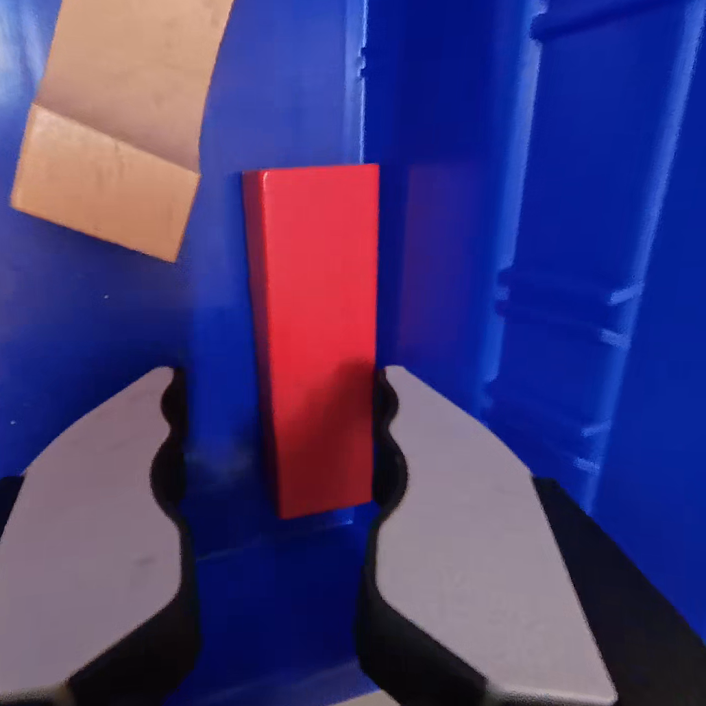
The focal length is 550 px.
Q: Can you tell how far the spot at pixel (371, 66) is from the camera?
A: 5.6 in.
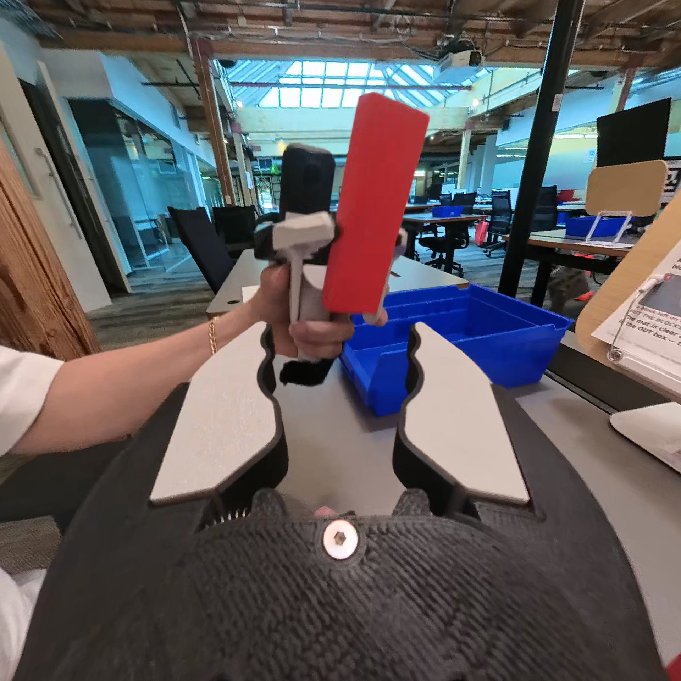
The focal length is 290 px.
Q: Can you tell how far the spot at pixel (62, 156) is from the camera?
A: 130.1 in.
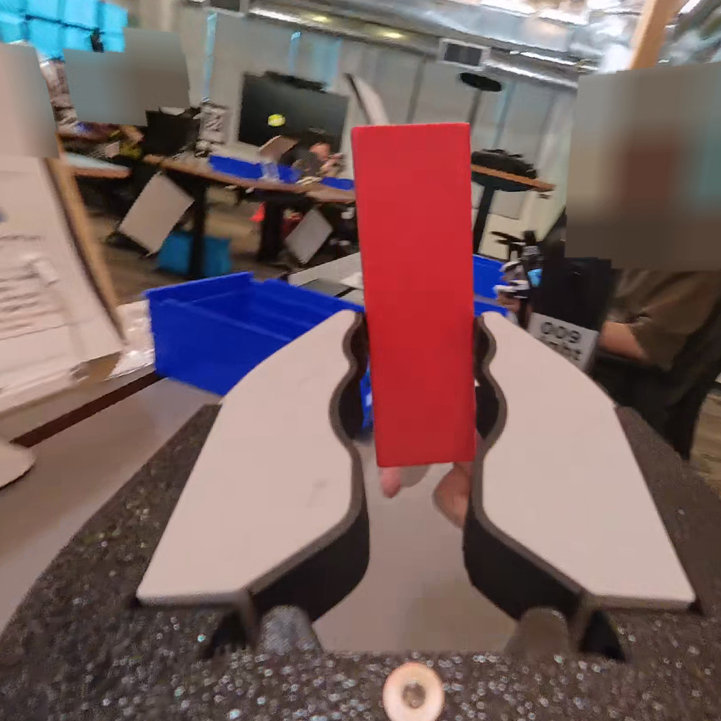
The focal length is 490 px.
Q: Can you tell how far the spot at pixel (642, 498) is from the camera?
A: 2.7 in.
